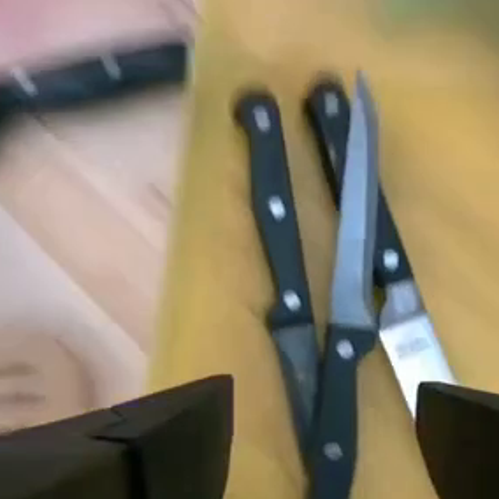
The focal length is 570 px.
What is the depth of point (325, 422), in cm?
21.6
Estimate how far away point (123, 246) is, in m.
0.250
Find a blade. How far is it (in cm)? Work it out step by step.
Pixel: (410, 339)
Endpoints: (389, 356), (436, 337)
Apparent span = √((436 - 389)² + (356 - 337)²) = 51 px
Physical span ≈ 2.1 cm
Distance = focal length × physical span / apparent span = 570 × 2.1 / 51 = 23.5 cm
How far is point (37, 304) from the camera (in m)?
0.243
